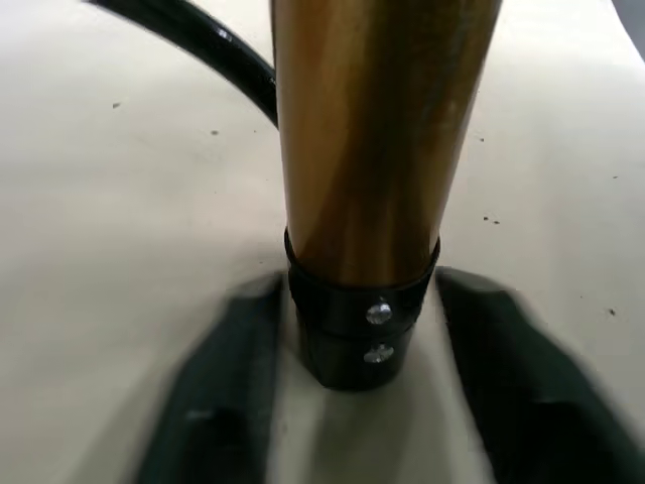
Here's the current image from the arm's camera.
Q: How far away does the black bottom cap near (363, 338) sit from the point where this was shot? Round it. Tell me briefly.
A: About 3 inches.
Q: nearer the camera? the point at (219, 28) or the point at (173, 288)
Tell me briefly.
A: The point at (219, 28).
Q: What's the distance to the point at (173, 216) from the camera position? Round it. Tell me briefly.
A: About 5 inches.
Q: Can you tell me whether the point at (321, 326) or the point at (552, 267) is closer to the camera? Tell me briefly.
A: The point at (321, 326) is nearer the lens.
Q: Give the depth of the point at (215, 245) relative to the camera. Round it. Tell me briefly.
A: It's roughly 5 inches from the lens.
